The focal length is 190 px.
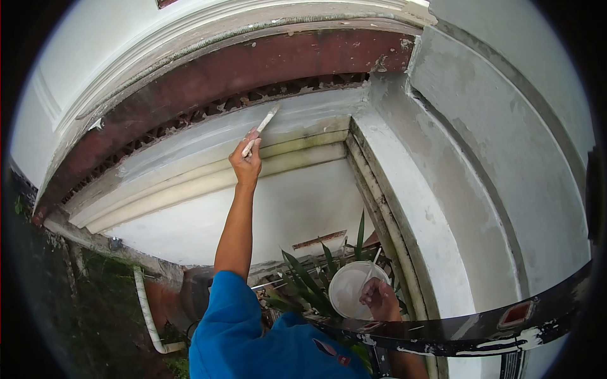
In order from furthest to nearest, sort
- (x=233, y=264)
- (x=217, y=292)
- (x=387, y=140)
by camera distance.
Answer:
(x=387, y=140) > (x=233, y=264) > (x=217, y=292)

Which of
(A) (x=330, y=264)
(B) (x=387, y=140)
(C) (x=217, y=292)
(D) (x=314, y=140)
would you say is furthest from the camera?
(A) (x=330, y=264)

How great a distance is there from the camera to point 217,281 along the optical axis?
0.330m

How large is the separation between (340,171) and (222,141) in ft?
1.919

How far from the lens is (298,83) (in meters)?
0.495

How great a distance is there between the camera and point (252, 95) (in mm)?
526

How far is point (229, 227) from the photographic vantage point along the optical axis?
411 millimetres

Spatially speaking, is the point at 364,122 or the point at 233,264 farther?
the point at 364,122

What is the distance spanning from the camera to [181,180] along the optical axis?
645 mm

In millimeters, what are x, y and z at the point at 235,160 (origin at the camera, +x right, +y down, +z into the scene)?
(-152, -79, 409)

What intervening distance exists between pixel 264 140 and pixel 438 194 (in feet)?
1.721

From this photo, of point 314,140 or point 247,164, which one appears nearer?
point 247,164

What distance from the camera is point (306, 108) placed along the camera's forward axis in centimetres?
56.8

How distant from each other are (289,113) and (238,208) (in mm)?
340

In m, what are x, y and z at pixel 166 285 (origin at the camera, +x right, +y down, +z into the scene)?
(-1.355, 0.886, 1.401)

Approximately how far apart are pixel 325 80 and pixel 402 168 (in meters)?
0.341

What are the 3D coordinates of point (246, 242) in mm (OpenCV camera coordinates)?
(-131, 106, 420)

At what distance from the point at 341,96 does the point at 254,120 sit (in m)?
0.288

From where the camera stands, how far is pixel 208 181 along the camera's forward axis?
72.3 cm

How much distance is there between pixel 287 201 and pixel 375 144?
0.706 m

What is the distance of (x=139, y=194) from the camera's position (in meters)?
0.613

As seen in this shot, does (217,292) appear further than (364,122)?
No

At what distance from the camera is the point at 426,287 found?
351 millimetres
